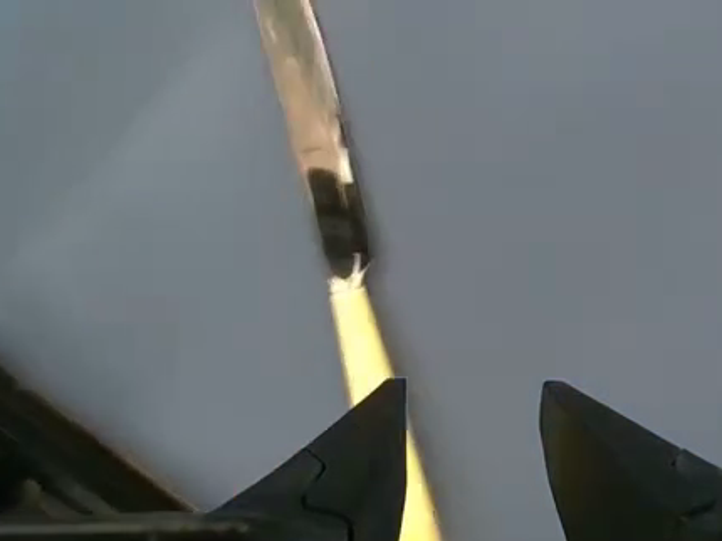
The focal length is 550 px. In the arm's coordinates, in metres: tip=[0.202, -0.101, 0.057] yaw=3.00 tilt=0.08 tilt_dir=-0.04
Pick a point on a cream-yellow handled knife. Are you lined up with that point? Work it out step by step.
Cream-yellow handled knife: pixel (292, 41)
Spot straight below the gripper: (476, 288)
Offset right in the picture ≈ -0.055 m
Offset up in the picture ≈ 0.073 m
Picture right, in the arm's axes = (cos(yaw), sin(yaw)) = (cos(3.00), sin(3.00)) = (-0.990, 0.141)
Picture up, in the arm's axes = (-sin(yaw), cos(yaw)) = (-0.141, -0.990)
Move = offset right · picture right + offset up · picture up = -0.055 · (-0.990, 0.141) + 0.073 · (-0.141, -0.990) = (0.044, -0.080) m
New position = tip + move = (0.202, -0.101) + (0.044, -0.080) = (0.246, -0.181) m
Distance to move = √(0.044² + (-0.080)²) = 0.091 m
Lined up (within 0.02 m)? 0.091 ≥ 0.02, so no
